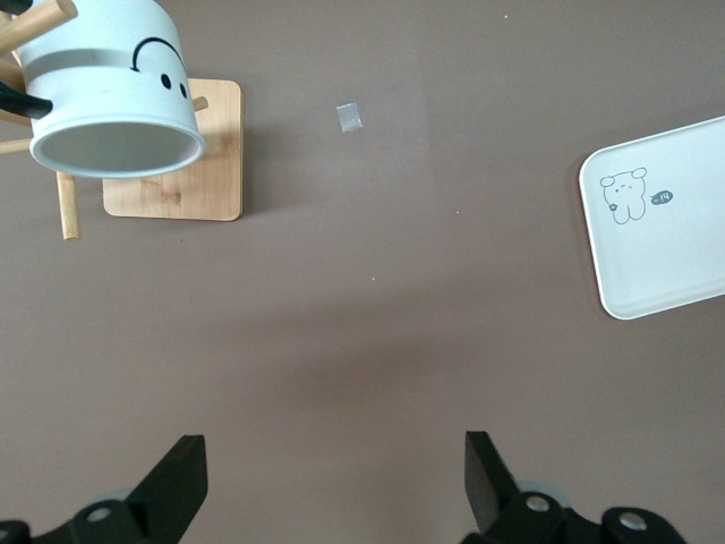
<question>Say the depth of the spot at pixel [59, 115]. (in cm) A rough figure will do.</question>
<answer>23 cm</answer>
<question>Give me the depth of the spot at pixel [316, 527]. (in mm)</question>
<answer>599 mm</answer>
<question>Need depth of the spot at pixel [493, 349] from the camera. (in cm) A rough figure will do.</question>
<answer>57 cm</answer>
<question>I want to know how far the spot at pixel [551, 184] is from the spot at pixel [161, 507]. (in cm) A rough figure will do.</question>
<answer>54 cm</answer>
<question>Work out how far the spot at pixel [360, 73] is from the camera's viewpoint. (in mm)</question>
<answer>513 mm</answer>
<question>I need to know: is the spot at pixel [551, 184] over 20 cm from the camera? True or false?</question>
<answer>true</answer>
